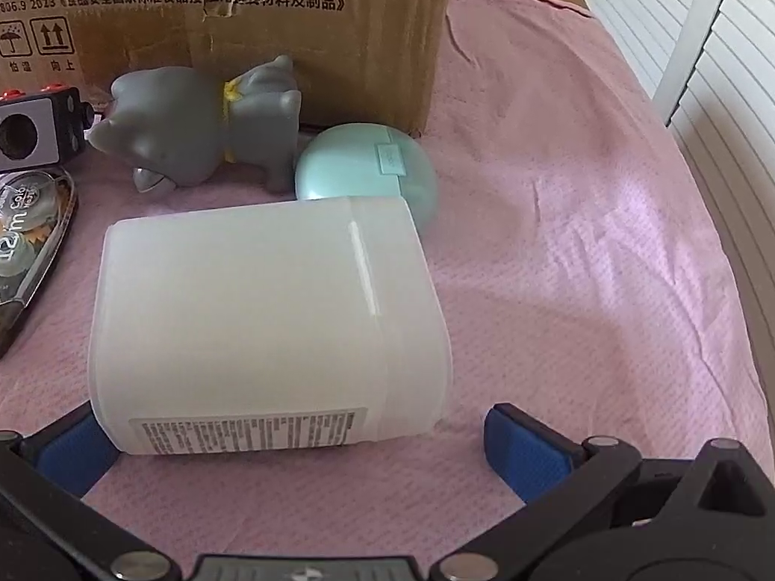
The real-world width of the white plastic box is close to 3.2 in.
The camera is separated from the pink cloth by 7.5 in.
